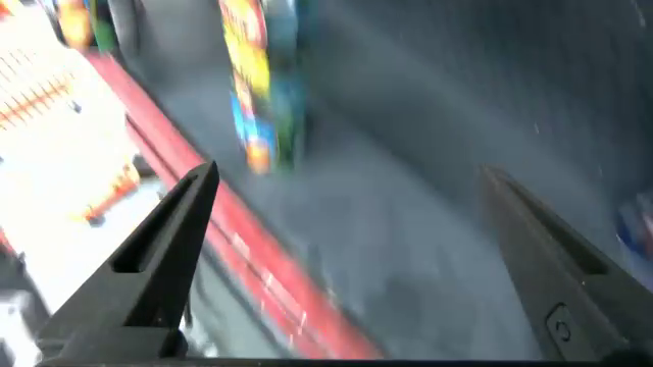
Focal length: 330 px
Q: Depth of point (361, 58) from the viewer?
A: I'd estimate 17.3 in.
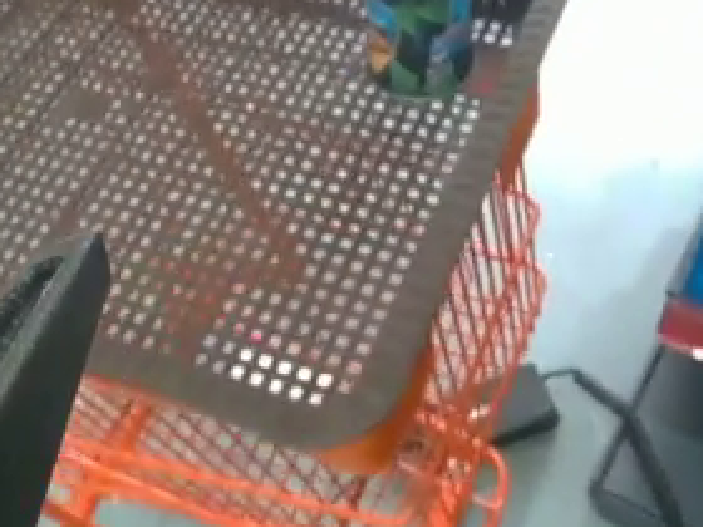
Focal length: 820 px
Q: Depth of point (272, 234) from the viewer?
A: I'd estimate 18.0 in.
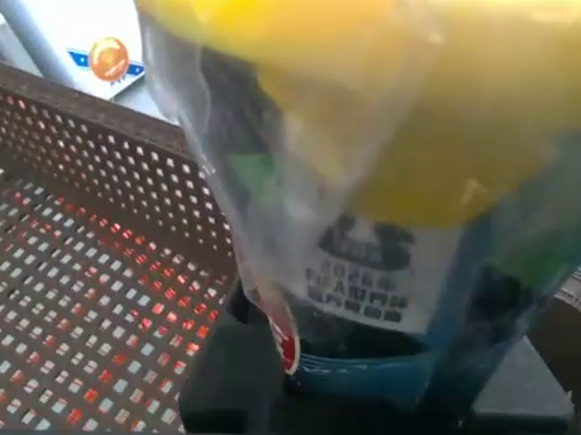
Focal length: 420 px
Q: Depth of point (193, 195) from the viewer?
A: I'd estimate 9.6 in.
